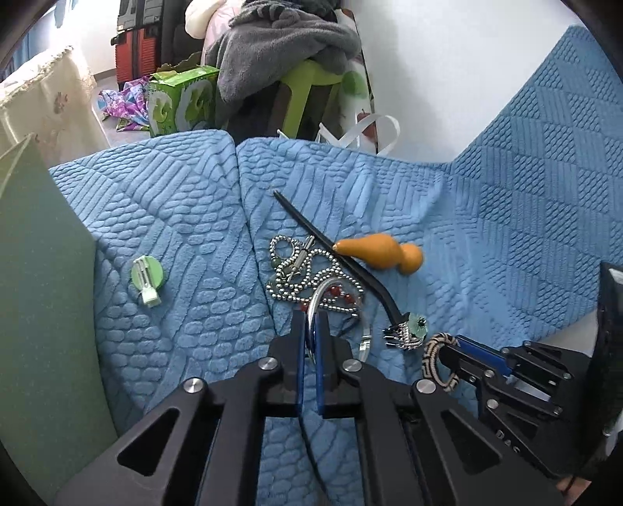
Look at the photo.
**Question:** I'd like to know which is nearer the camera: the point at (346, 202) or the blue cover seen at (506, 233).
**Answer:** The point at (346, 202) is closest.

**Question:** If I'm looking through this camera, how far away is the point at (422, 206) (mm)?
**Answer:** That's 273 mm.

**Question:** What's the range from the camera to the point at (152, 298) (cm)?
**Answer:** Approximately 12.1 cm.

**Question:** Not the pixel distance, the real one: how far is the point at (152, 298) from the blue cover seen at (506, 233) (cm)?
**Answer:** That's roughly 44.4 cm.

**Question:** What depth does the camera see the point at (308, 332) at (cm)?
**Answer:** Its depth is about 10.9 cm.

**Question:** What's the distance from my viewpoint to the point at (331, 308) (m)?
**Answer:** 0.165 m.

